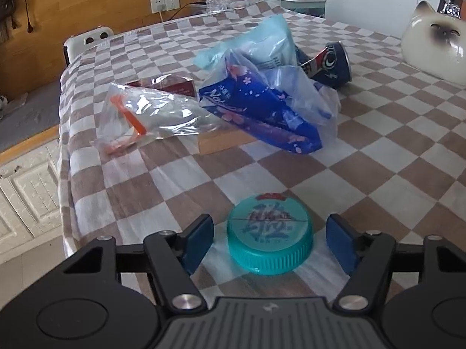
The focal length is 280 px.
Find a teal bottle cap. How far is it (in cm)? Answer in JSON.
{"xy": [269, 236], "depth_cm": 14.3}
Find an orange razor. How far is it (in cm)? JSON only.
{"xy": [133, 120], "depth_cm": 20.4}
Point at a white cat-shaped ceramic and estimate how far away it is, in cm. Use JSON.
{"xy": [448, 46], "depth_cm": 35.2}
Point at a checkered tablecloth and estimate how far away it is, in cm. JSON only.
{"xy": [403, 181], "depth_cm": 19.5}
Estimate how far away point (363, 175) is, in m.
0.203
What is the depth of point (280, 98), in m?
0.205
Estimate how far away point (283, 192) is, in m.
0.191
